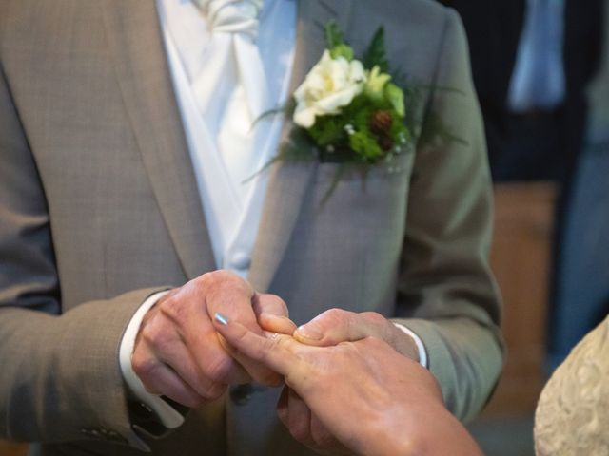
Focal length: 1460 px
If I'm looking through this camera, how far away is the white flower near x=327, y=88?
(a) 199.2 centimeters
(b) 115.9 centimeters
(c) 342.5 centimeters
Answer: b
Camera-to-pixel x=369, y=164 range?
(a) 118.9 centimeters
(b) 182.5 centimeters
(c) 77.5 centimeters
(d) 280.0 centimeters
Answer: a
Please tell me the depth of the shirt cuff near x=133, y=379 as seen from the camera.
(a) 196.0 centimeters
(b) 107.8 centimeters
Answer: b
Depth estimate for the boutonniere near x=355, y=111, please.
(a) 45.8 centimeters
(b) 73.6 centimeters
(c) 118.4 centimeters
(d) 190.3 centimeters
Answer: c
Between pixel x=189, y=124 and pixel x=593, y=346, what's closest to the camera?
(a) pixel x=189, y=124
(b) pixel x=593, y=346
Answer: b
